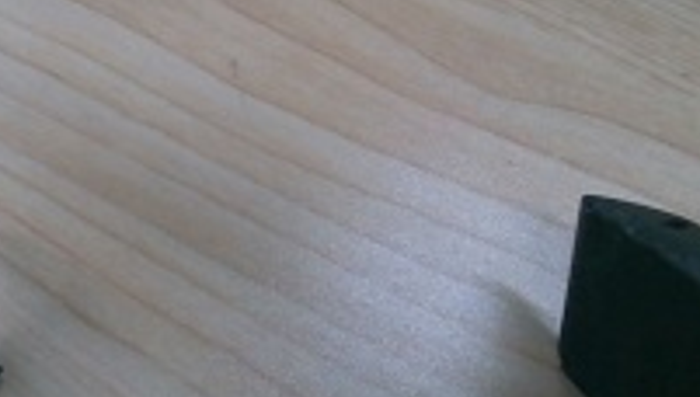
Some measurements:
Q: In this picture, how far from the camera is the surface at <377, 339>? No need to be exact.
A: The depth is 106 millimetres.
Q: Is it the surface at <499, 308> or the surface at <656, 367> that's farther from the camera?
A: Probably the surface at <499, 308>.
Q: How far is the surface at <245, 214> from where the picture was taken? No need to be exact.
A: That's 111 millimetres.
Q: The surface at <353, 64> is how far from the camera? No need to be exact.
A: 127 millimetres.
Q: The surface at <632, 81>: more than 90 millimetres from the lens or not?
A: yes
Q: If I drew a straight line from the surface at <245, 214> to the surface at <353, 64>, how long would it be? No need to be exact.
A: About 33 millimetres apart.
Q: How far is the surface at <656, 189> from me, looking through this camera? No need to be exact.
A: It's about 124 millimetres away.
